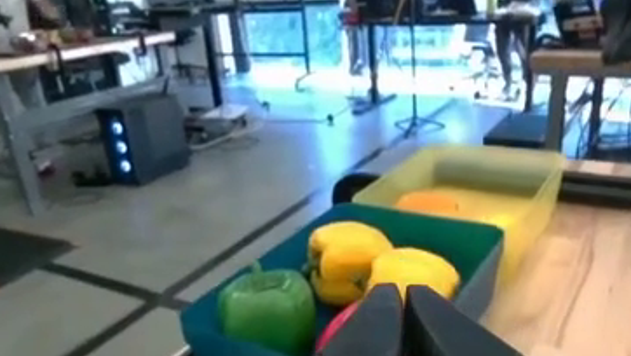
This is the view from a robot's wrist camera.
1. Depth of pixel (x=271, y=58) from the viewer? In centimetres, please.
Roughly 579.6 centimetres
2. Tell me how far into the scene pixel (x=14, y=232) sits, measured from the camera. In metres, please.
Roughly 3.045 metres
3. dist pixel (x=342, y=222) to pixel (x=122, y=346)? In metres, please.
Roughly 1.681 metres
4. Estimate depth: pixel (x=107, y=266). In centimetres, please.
Roughly 258.3 centimetres
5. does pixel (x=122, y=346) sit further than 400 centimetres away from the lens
No
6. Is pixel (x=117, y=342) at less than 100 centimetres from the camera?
No
